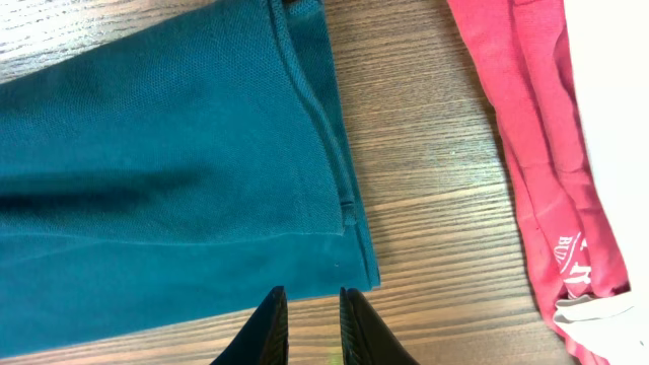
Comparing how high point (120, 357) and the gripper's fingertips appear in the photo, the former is lower.
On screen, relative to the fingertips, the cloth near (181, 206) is higher.
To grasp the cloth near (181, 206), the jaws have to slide left.
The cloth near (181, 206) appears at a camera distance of 177 mm.
